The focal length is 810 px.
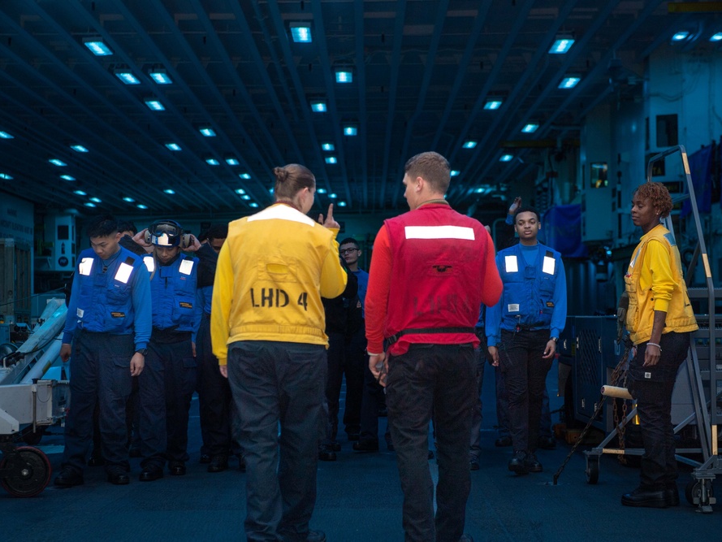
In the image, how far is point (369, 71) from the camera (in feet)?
55.2

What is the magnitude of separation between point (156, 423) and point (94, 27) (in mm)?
9815

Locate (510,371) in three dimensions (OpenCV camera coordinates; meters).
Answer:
(1.11, 0.75, 6.00)

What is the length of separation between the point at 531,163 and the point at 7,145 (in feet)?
53.4

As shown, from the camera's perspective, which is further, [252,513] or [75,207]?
[75,207]

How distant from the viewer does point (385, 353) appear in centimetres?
364

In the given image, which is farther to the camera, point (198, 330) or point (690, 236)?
point (690, 236)

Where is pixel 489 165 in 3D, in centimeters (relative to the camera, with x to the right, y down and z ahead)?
(437, -360, 2763)

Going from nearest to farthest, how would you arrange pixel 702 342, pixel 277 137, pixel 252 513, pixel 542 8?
1. pixel 252 513
2. pixel 702 342
3. pixel 542 8
4. pixel 277 137

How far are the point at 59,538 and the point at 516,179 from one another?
28285 millimetres

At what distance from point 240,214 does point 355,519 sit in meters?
35.1

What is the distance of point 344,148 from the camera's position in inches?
959

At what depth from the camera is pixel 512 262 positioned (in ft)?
20.2

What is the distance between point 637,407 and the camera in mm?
4983

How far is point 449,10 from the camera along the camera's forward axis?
13548mm

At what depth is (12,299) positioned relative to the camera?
12794 millimetres

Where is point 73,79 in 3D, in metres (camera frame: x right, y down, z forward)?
(-6.05, -4.03, 16.98)

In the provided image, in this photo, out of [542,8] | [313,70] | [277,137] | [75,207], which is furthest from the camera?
[75,207]

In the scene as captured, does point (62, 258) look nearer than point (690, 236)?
No

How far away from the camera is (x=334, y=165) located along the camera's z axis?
1075 inches

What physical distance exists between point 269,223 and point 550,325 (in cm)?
311

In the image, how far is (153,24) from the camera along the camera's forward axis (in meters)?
14.0

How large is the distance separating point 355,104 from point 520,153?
819 cm
